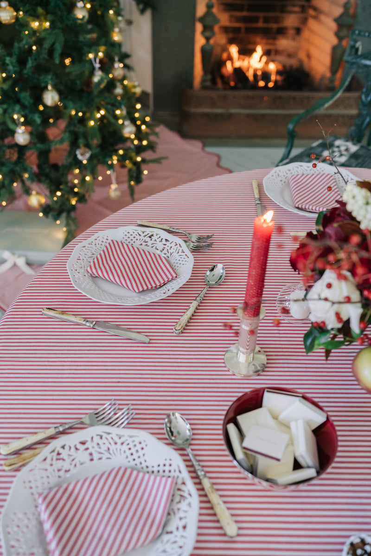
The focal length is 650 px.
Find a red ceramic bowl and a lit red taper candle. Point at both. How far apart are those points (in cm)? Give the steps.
Red ceramic bowl: pixel (320, 434), depth ≈ 84.8 cm
Lit red taper candle: pixel (258, 263), depth ≈ 84.8 cm
Gap across the image ≈ 23.5 cm
Depth gap = 84.8 - 84.8 = 0.0 cm
Straight-line distance = √(gap across the image² + depth gap²) = √(23.5² + 0.0²) = 23.5 cm
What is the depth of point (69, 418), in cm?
90.7
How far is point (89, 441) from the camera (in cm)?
84.6
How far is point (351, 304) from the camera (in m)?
0.80
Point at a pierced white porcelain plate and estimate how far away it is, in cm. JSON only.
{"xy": [138, 240], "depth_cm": 122.3}
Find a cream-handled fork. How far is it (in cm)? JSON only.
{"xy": [33, 453], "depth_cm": 85.4}
